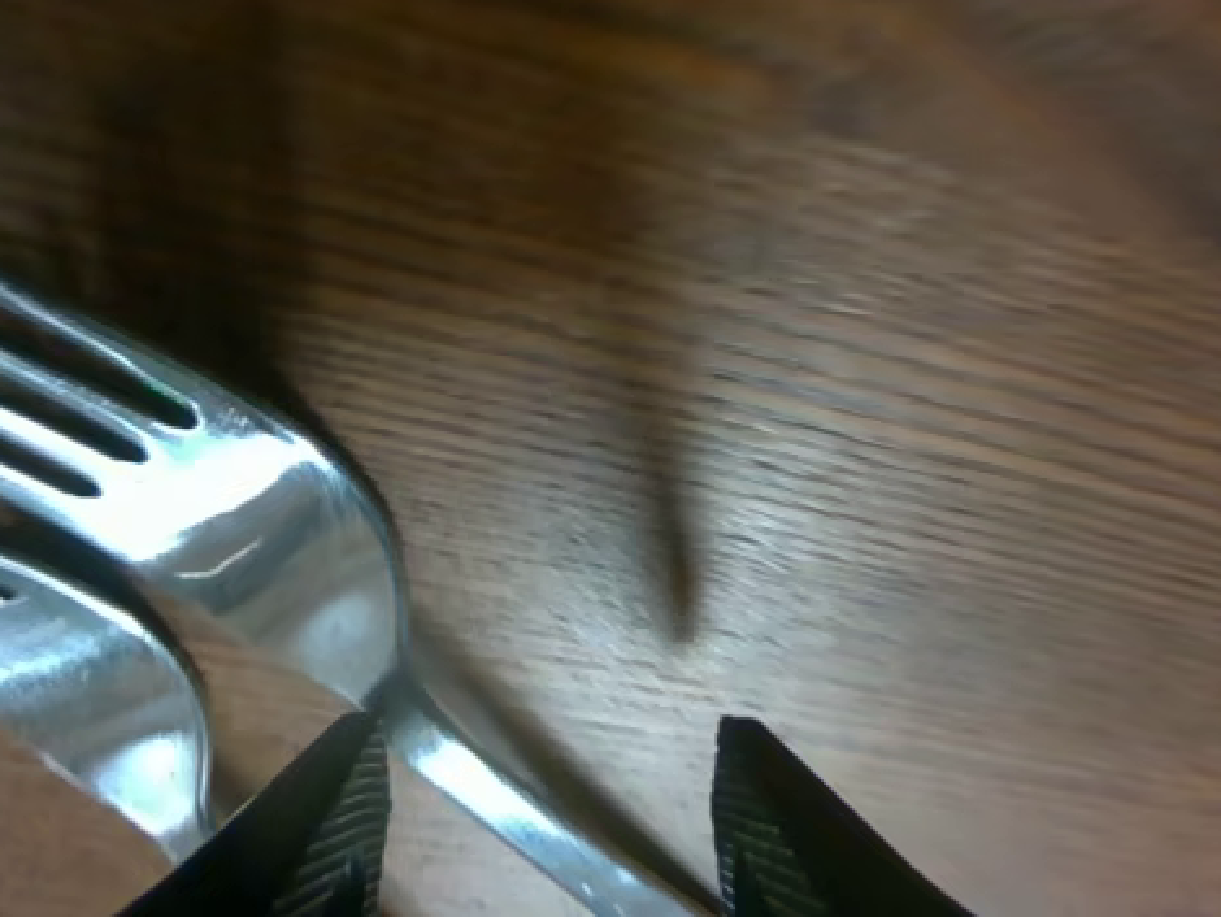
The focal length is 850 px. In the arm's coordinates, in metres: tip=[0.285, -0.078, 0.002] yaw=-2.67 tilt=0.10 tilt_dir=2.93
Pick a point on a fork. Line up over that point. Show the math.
Fork: at (94, 435)
Spot straight below the gripper: (531, 670)
Offset right in the picture ≈ -0.045 m
Offset up in the picture ≈ 0.035 m
Picture right, in the arm's axes = (cos(yaw), sin(yaw)) = (cos(-2.67), sin(-2.67)) = (-0.891, -0.454)
Picture up, in the arm's axes = (-sin(yaw), cos(yaw)) = (0.454, -0.891)
Move = offset right · picture right + offset up · picture up = -0.045 · (-0.891, -0.454) + 0.035 · (0.454, -0.891) = (0.056, -0.011) m
Goal = tip + move = (0.285, -0.078) + (0.056, -0.011) = (0.341, -0.089) m
Length of the move = √(0.056² + (-0.011)²) = 0.057 m
Lined up before moving (within 0.02 m)? 0.057 ≥ 0.02, so no
